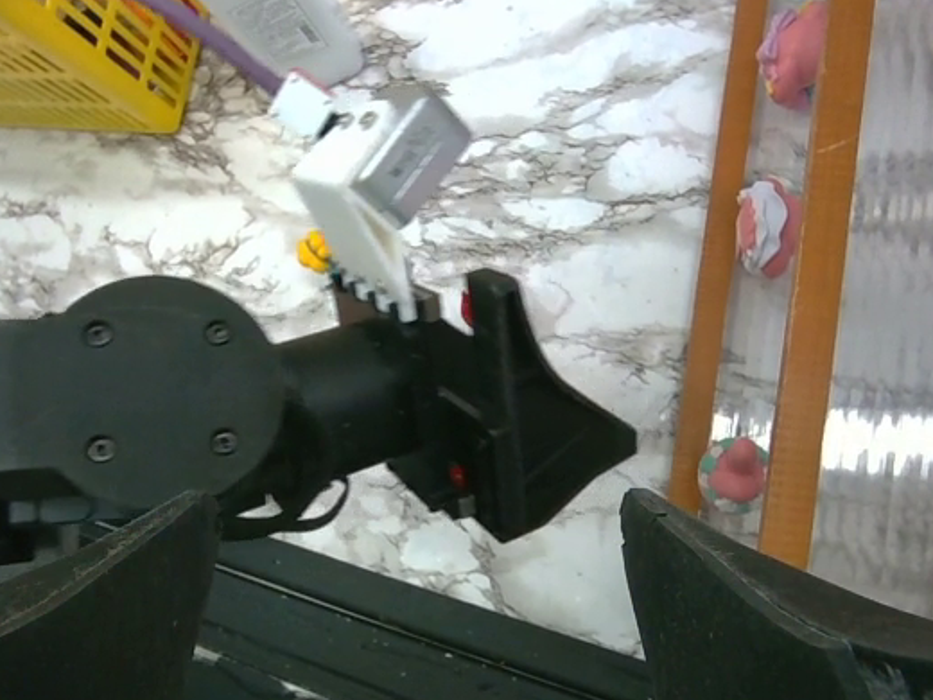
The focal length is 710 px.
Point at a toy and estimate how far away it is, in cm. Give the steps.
Position in the image: (768, 223)
Opposite edges: (768, 178), (768, 277)
Size in pixels = 277 - 178 = 99 px
Physical size ≈ 5.7 cm
Depth = focal length · physical size / size in pixels = 710 · 5.7 / 99 = 40.9 cm
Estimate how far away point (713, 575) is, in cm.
9.7
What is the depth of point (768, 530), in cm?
30.5
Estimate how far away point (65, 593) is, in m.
0.092
